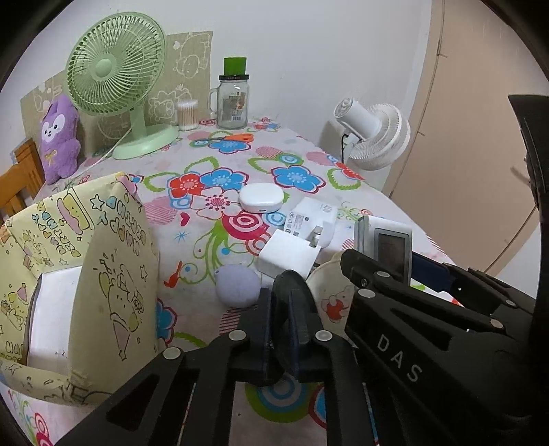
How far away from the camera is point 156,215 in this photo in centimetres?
23.3

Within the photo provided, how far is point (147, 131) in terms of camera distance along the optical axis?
1.295 ft

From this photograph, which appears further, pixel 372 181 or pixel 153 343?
pixel 372 181

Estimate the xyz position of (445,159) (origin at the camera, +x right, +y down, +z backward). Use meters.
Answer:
(0.872, -0.413, -0.767)

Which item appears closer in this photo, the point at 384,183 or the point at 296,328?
the point at 296,328

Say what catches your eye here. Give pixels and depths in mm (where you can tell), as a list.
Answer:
- white oval case (261, 198): 244 mm
- flowered tablecloth (205, 219): 234 mm
- yellow cartoon-print bag (79, 274)
- small patterned dish (331, 294): 164 mm
- green fan (114, 79)
- pale lilac puck (238, 286): 169 mm

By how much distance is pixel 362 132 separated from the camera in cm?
62.0

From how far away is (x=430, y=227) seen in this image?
99.3cm

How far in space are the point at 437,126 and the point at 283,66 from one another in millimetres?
845

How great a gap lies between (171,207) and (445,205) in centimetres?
122.0

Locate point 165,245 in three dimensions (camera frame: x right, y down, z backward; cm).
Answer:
(-11.8, 0.6, -20.3)

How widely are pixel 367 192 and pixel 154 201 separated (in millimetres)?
320

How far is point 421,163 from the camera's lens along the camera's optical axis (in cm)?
91.5

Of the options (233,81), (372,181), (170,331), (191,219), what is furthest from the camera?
(372,181)

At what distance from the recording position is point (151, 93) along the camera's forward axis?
386 millimetres

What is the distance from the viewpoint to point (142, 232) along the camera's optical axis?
0.150 m

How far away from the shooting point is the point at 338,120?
0.620m

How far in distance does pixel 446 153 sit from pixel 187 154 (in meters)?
1.146
